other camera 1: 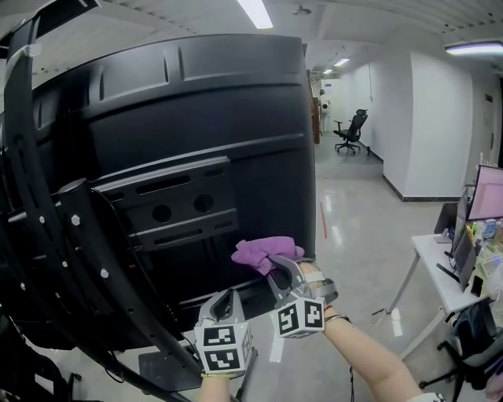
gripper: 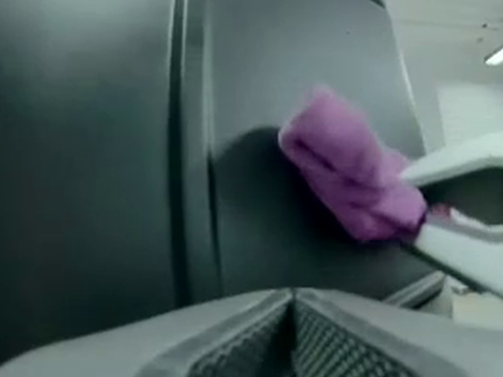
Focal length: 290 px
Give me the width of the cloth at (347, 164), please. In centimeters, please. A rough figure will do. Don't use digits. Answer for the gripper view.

Five centimetres.

